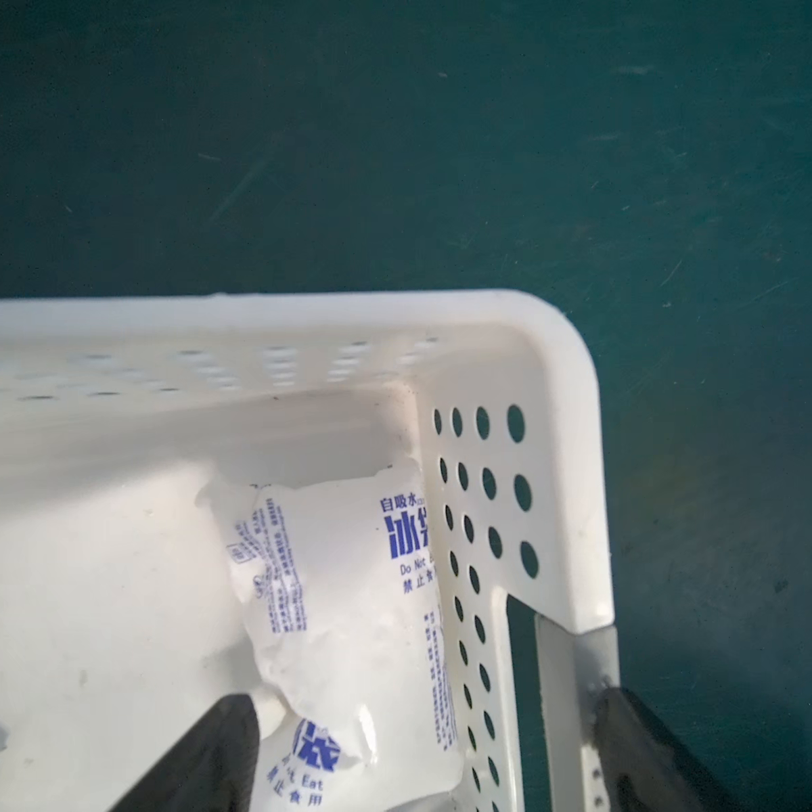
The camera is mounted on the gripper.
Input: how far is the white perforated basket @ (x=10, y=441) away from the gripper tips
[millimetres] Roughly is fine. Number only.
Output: 132
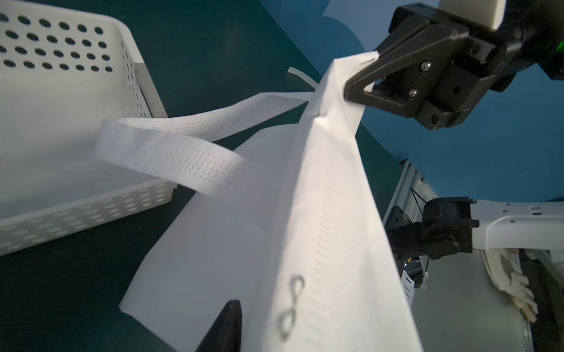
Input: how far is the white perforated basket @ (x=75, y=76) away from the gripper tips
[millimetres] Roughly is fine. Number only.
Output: 357
